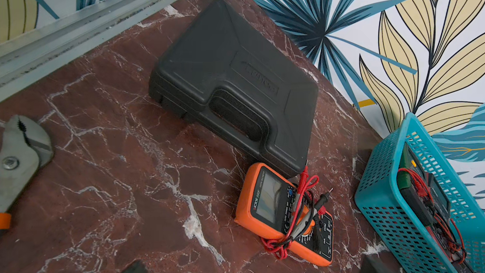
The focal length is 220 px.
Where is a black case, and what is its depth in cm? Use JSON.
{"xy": [225, 79], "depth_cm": 29.2}
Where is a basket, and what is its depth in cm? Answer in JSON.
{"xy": [384, 207], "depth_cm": 39.3}
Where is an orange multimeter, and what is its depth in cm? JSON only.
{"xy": [265, 210], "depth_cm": 27.8}
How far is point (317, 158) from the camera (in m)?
0.437
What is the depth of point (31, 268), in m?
0.186
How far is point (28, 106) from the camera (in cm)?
22.3
